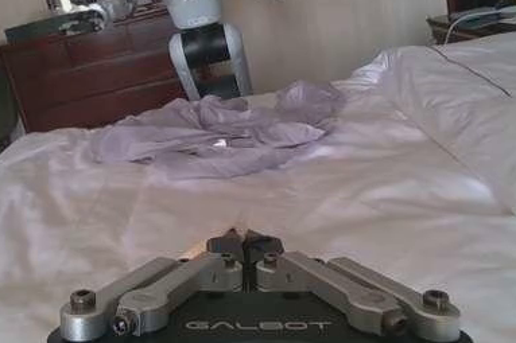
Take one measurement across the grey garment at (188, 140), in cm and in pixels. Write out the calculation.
Physical size ~ 57.9 cm
Opposite edges: (90, 156), (330, 119)
Size in the image = sqrt((330 - 90)**2 + (156 - 119)**2) = 243 px
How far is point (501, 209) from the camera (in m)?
0.675
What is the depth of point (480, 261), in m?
0.564
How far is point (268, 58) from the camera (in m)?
3.530
